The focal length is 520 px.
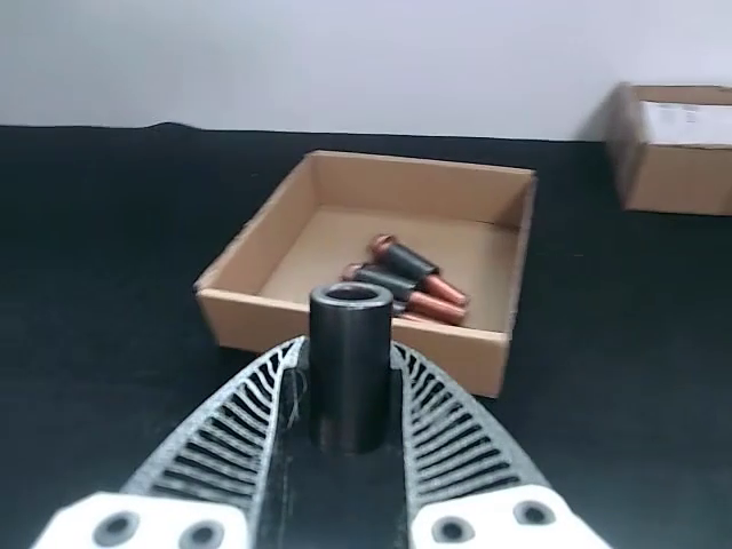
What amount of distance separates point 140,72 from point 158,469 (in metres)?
0.530

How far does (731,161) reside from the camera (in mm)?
349

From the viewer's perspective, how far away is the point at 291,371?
0.117m

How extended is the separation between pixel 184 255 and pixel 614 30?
0.385m

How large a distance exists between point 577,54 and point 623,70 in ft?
0.138

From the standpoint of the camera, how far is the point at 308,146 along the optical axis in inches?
19.86

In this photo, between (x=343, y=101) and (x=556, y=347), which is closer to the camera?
(x=556, y=347)

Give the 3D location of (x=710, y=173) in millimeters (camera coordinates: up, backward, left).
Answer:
(63, -354, -238)

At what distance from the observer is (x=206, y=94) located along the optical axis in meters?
0.527

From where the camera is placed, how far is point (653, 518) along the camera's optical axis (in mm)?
208

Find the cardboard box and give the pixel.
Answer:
[235, 276]

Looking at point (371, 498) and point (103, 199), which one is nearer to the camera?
point (371, 498)

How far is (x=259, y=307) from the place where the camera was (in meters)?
0.273

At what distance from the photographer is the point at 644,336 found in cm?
28.1

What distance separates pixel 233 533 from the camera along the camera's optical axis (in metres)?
0.072

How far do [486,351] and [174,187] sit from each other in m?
0.326

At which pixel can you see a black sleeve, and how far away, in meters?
(351, 366), 0.115 meters

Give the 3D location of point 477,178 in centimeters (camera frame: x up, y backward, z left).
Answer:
(6.0, -35.9, -8.1)

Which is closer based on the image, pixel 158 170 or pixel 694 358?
pixel 694 358
